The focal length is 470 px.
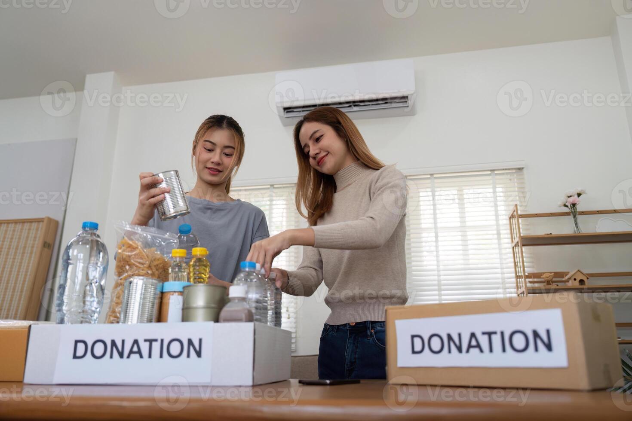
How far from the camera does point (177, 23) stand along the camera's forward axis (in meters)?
2.87

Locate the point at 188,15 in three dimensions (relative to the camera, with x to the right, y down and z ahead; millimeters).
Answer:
(-763, -1166, 2801)

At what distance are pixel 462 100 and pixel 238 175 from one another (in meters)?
1.57

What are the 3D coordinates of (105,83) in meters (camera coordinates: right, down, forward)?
(-1.51, -0.91, 3.38)

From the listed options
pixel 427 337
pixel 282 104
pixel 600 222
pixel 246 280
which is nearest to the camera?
pixel 427 337

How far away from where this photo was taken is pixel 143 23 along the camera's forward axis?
287 cm

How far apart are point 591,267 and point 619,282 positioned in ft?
0.51

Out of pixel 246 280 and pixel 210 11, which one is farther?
pixel 210 11

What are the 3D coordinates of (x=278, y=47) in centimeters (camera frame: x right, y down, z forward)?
(-24, -107, 307)

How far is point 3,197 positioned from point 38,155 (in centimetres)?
39

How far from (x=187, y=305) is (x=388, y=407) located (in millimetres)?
363

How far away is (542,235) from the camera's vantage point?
8.43ft

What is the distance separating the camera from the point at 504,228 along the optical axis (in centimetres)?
285

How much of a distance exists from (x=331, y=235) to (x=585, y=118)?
8.60ft

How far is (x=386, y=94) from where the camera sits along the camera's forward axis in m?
2.97

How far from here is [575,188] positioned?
8.88 ft

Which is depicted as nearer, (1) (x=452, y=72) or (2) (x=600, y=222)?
(2) (x=600, y=222)

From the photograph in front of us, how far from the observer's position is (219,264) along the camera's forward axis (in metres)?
1.31

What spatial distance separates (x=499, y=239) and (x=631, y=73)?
126cm

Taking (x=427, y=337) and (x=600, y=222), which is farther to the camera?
(x=600, y=222)

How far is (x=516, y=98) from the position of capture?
3008mm

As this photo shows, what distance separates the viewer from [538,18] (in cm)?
281

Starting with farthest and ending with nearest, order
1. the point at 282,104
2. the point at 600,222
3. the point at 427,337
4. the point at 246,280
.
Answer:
the point at 282,104, the point at 600,222, the point at 246,280, the point at 427,337
